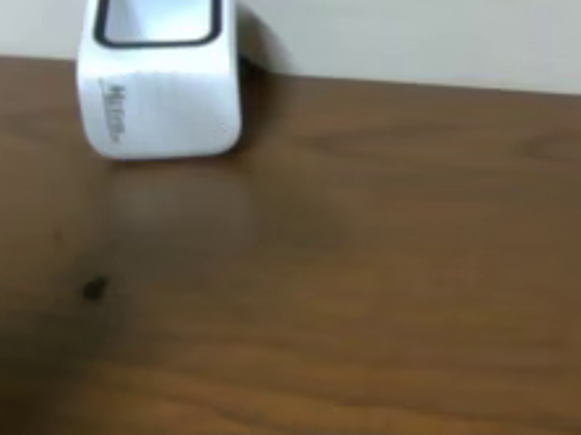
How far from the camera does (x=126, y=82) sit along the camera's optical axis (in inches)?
19.88

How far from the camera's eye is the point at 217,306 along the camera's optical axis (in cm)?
40.5

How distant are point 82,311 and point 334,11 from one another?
0.295m

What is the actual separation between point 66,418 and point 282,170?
20.6cm

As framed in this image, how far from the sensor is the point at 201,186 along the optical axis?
1.651 ft

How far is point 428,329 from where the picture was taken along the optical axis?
1.225 ft

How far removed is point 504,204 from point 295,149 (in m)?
0.140

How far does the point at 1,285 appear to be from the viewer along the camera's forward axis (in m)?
0.436

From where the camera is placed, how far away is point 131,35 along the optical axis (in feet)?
1.748

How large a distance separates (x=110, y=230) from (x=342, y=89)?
0.686ft

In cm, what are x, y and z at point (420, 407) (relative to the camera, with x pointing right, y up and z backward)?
(5.2, -7.5, -33.3)

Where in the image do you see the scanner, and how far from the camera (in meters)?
(165, 61), 0.505 meters

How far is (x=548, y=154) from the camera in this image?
504 mm

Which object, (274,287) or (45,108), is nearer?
(274,287)

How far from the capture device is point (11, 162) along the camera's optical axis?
54.5 cm

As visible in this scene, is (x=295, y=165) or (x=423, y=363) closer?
(x=423, y=363)

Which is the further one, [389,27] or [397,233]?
[389,27]

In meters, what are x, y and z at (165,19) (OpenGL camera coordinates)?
(-0.072, 0.120, -0.542)
